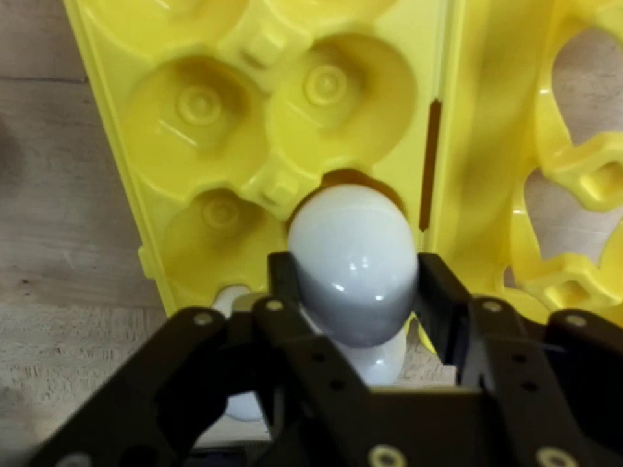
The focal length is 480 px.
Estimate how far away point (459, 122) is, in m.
0.17
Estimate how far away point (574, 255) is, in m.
0.18
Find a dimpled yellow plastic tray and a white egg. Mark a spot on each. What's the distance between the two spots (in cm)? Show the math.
Dimpled yellow plastic tray: pixel (273, 99), depth: about 15.4 cm
White egg: pixel (351, 239), depth: about 15.1 cm
Gap across the image: about 5.1 cm
Depth gap = 15.4 - 15.1 = 0.3 cm
Total distance = sqrt(gap across the image^2 + depth gap^2) = sqrt(5.1^2 + 0.3^2) = 5.1 cm
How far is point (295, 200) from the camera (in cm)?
16.3
